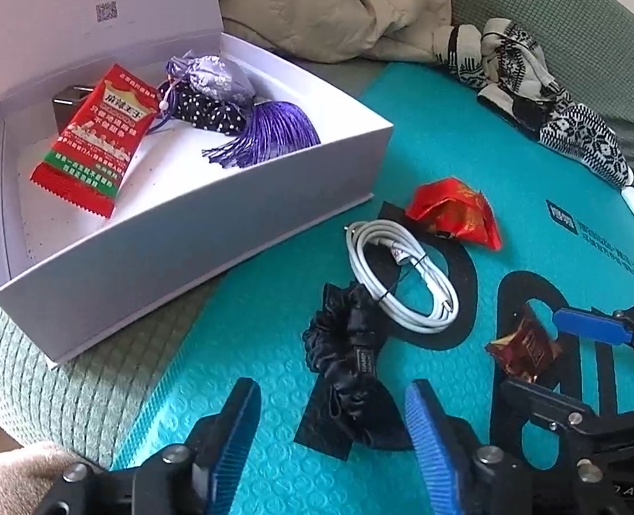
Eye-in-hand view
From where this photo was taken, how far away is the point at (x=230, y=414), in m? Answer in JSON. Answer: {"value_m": 0.095}
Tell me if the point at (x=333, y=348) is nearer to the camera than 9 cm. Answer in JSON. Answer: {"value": false}
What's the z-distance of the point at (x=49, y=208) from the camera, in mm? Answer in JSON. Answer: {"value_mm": 224}
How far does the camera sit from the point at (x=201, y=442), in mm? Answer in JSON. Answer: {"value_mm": 81}
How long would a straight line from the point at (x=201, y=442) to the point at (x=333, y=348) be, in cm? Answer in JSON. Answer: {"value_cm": 10.6}
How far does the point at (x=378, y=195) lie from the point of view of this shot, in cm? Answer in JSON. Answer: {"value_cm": 30.5}
